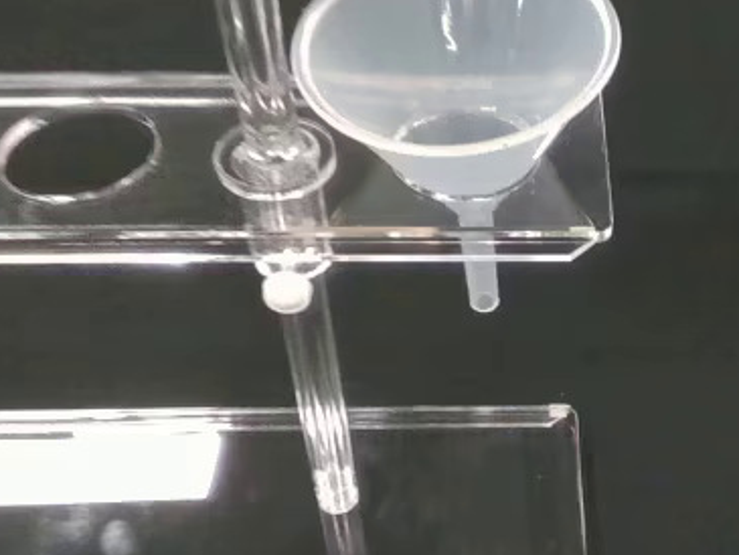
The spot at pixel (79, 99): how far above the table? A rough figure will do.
It's 181 mm up.

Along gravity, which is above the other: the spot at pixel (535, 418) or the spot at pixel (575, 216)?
It's the spot at pixel (575, 216).

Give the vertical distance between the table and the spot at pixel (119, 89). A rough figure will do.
Its height is 183 mm.

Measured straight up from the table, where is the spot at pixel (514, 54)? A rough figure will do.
Its height is 204 mm.

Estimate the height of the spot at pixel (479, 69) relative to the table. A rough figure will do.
Its height is 198 mm.

